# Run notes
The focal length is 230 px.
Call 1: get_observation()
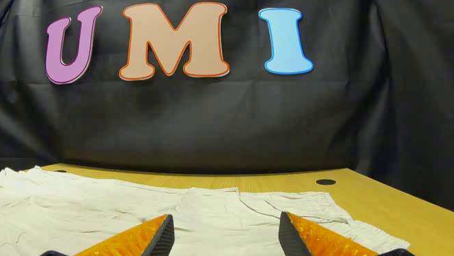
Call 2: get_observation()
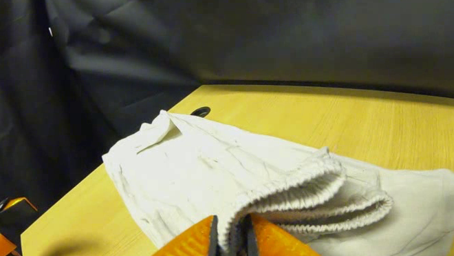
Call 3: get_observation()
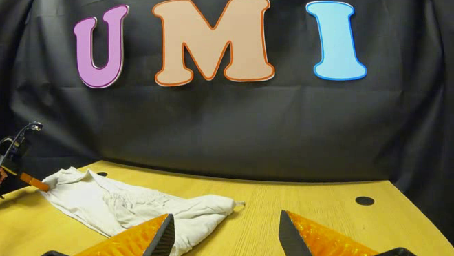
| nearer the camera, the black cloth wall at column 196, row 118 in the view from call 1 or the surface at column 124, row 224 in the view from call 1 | The surface at column 124, row 224 in the view from call 1. |
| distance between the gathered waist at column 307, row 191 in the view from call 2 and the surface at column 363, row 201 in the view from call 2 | 0.061 m. |
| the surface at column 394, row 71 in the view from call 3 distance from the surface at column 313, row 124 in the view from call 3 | 0.332 m. |
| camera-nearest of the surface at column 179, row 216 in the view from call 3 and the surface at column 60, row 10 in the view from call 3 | The surface at column 179, row 216 in the view from call 3. |
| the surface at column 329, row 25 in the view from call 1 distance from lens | 0.651 m. |
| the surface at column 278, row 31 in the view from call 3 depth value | 0.581 m. |
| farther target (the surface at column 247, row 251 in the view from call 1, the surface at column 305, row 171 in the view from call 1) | The surface at column 305, row 171 in the view from call 1. |
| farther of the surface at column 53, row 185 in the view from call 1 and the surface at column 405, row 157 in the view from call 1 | The surface at column 405, row 157 in the view from call 1. |
